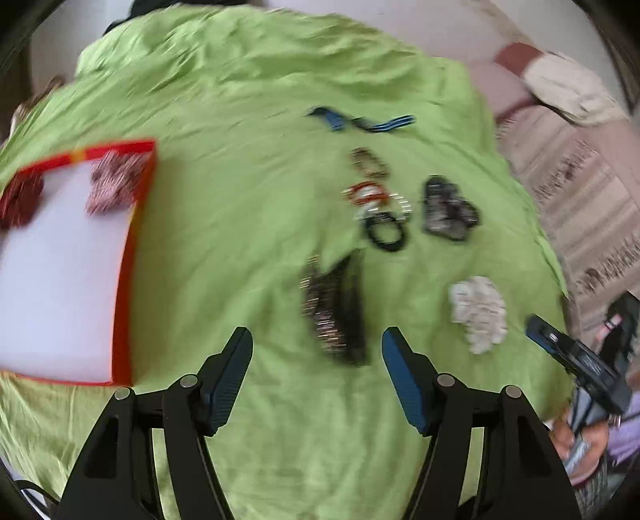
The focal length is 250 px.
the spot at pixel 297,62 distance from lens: 0.364m
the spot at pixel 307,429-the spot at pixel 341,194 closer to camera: The spot at pixel 307,429
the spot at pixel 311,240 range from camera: 0.236m
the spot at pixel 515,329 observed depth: 0.253m
